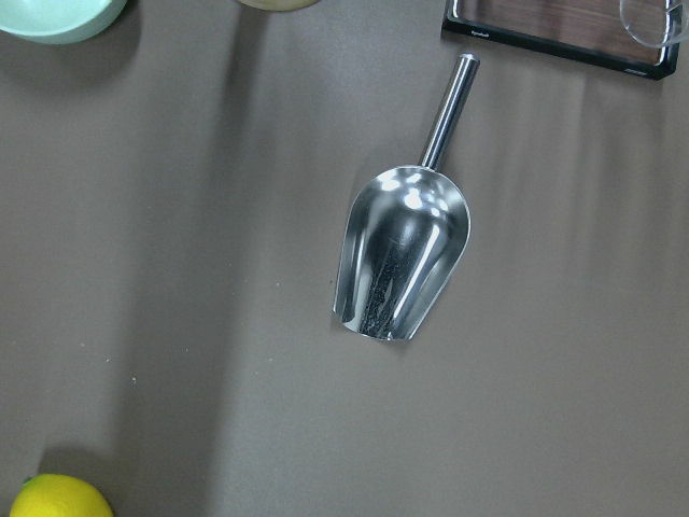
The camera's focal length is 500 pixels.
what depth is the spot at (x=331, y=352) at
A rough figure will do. The spot at (x=331, y=352) sits about 426 mm away.
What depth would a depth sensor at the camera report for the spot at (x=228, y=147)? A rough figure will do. Approximately 425 mm.
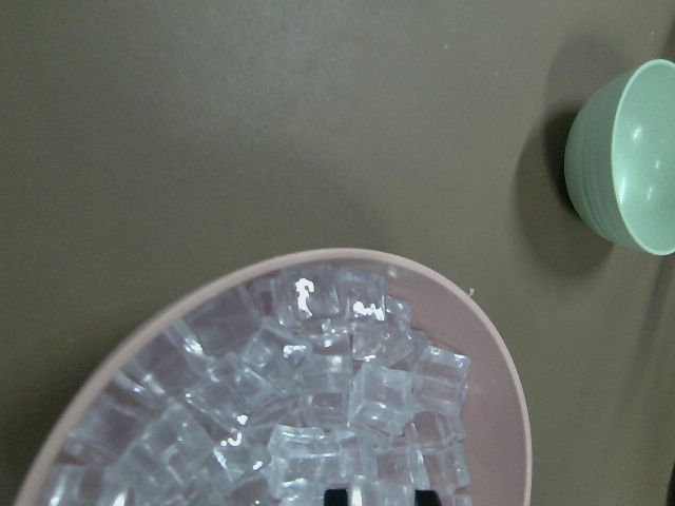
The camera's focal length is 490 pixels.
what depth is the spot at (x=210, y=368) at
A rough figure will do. The spot at (x=210, y=368) sits about 179 mm away.
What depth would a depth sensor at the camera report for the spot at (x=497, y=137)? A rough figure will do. Approximately 333 mm.
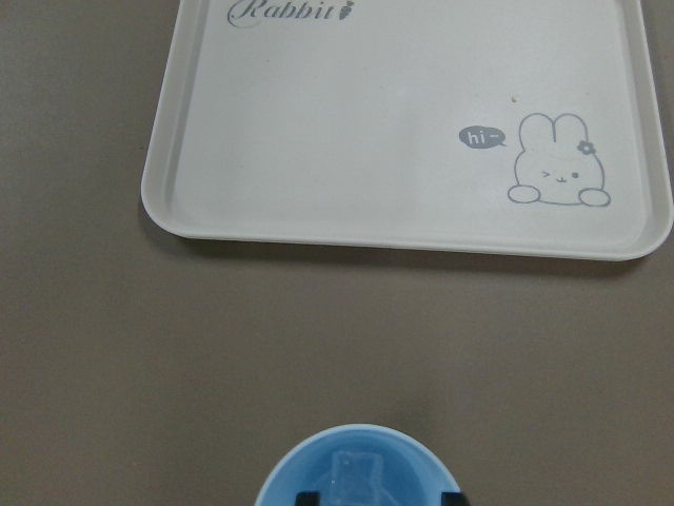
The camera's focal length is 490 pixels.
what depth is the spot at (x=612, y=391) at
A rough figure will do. The spot at (x=612, y=391) sits about 255 mm away.
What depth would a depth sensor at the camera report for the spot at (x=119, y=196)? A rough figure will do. Approximately 299 mm.
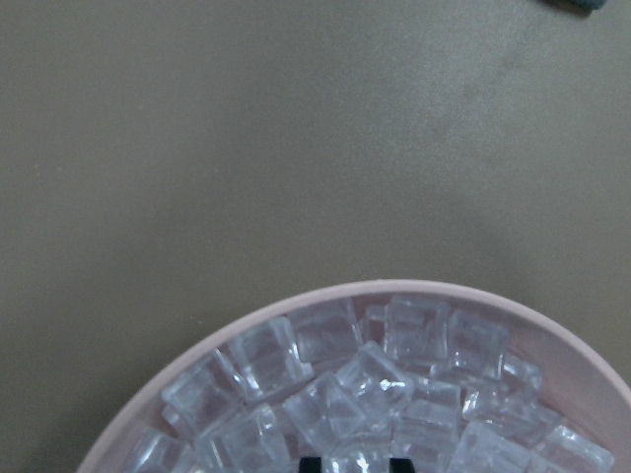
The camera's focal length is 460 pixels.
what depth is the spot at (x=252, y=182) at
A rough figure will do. The spot at (x=252, y=182) sits about 223 mm away.
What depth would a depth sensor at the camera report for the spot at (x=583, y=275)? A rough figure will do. Approximately 249 mm.
